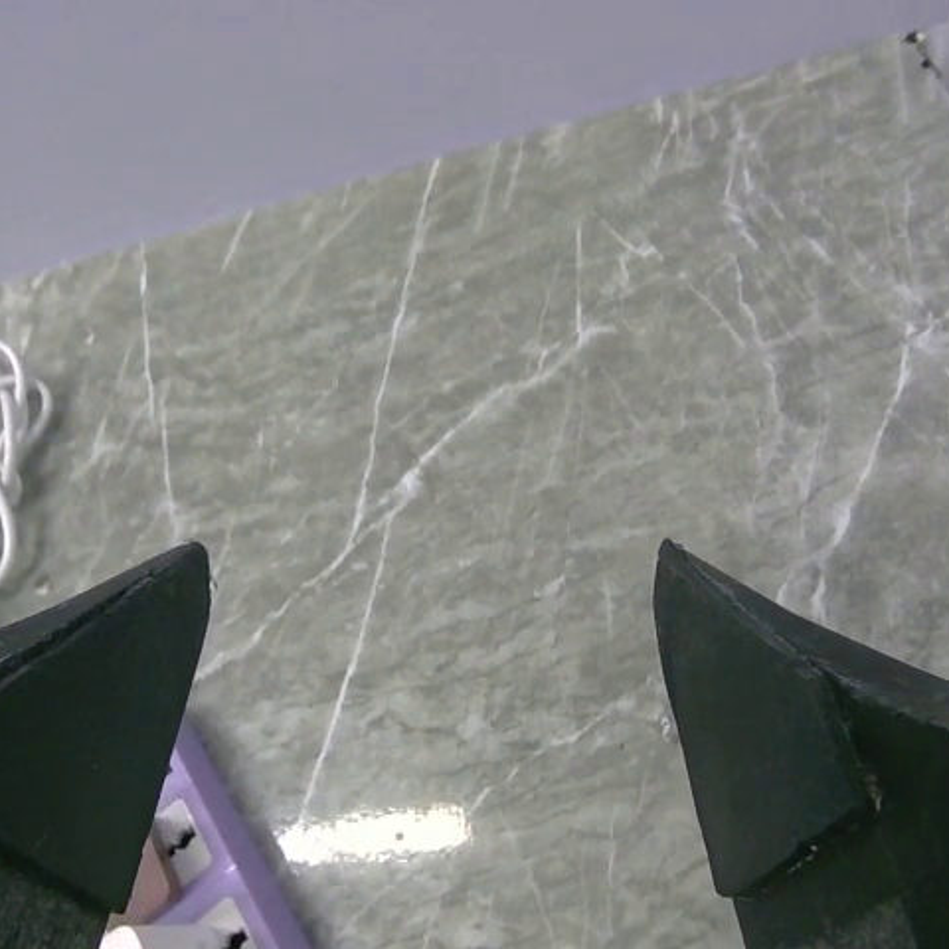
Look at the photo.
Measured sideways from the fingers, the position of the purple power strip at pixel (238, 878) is 86 millimetres to the left.
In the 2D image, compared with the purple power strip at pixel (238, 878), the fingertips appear higher.
